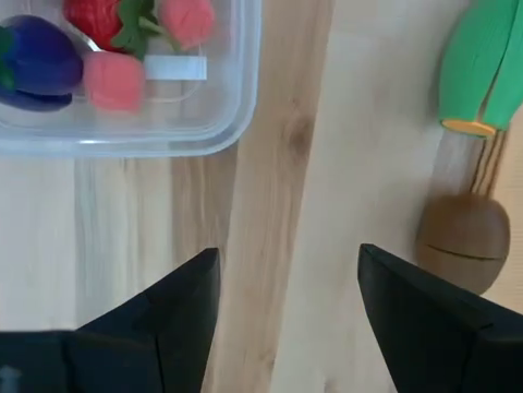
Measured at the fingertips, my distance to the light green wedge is sixteen centimetres.
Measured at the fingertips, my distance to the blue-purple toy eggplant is twelve centimetres.
